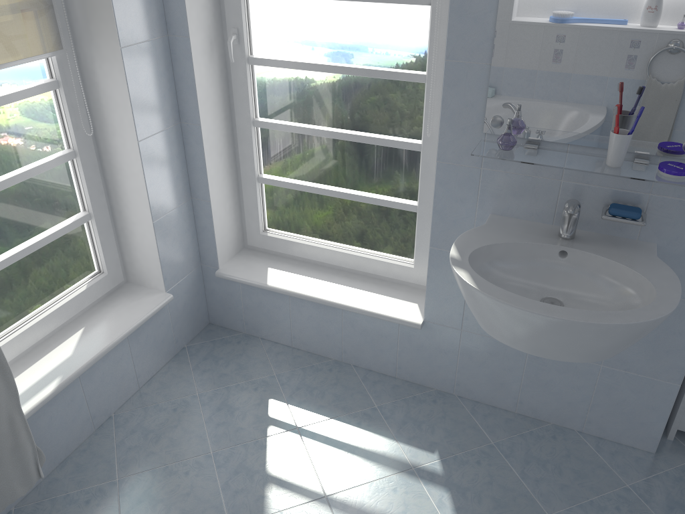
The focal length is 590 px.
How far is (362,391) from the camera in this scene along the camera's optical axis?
8.14 feet

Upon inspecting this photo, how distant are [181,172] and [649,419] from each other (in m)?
2.03

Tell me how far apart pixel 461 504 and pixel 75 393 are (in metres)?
1.42

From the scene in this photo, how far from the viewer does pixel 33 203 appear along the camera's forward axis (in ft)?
6.79

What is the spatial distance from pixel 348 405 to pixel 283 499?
50 cm

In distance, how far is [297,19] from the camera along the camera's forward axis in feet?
7.22

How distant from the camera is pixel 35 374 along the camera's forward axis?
2.08 metres

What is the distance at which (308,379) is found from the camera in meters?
2.54

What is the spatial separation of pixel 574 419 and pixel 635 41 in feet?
4.53

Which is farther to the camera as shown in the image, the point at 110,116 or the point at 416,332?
the point at 416,332

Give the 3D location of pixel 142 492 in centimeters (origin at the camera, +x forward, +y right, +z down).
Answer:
(205, -69, 82)

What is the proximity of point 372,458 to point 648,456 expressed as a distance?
1.02 meters

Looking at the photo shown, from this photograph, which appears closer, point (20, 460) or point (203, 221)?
point (20, 460)

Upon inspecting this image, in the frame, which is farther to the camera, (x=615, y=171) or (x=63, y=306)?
(x=63, y=306)

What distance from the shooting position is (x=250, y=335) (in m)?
2.81

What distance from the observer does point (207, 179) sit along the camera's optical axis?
97.1 inches

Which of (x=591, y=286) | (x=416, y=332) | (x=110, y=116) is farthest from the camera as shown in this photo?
(x=416, y=332)

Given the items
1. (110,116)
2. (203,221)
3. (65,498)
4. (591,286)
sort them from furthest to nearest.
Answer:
1. (203,221)
2. (110,116)
3. (65,498)
4. (591,286)

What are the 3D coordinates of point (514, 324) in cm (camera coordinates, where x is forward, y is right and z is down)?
(160, 47, 18)

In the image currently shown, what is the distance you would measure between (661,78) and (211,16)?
1579 millimetres

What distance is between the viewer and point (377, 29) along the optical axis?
6.86 ft

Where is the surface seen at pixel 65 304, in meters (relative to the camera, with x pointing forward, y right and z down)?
(2.28, -1.06, 0.18)

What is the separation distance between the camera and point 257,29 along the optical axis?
2.28 metres
